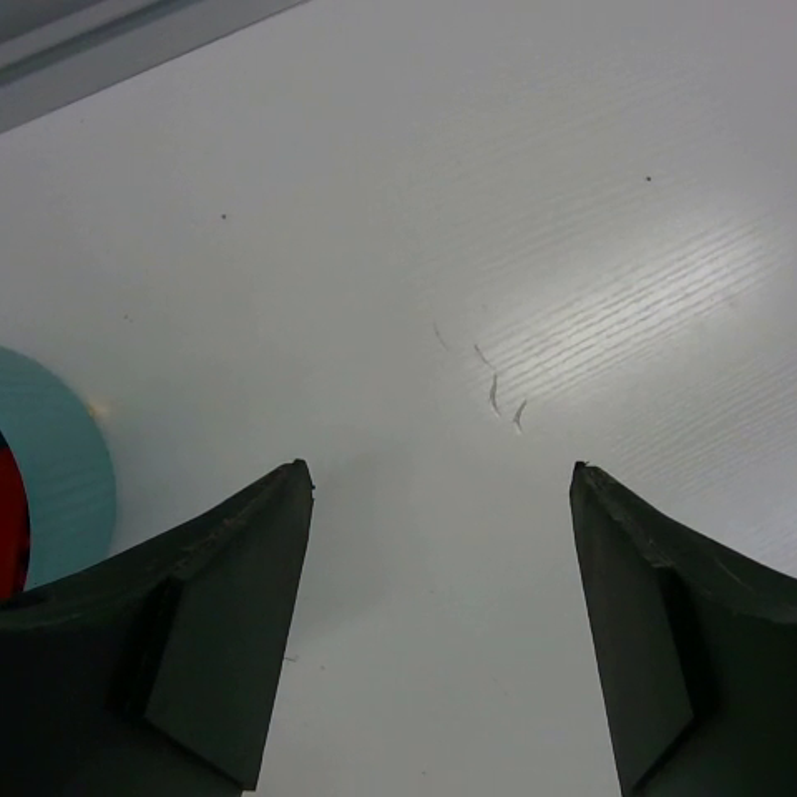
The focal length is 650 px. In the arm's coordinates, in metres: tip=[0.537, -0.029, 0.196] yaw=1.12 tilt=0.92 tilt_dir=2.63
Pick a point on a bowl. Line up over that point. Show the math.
Bowl: pixel (72, 457)
Where the gripper would land: (424, 453)
Error right in the picture ≈ -0.140 m
Error up in the picture ≈ 0.002 m
Picture right, in the arm's axes = (cos(yaw), sin(yaw)) = (cos(1.12), sin(1.12)) = (0.436, 0.900)
Picture up, in the arm's axes = (-sin(yaw), cos(yaw)) = (-0.900, 0.436)
Move = error right × picture right + error up × picture up = -0.140 × (0.436, 0.900) + 0.002 × (-0.900, 0.436) = (-0.063, -0.125) m
Goal = tip + move = (0.537, -0.029) + (-0.063, -0.125) = (0.474, -0.154) m
Distance to move = √((-0.063)² + (-0.125)²) = 0.140 m
Already lined up (within 0.02 m)? 0.140 ≥ 0.02, so no
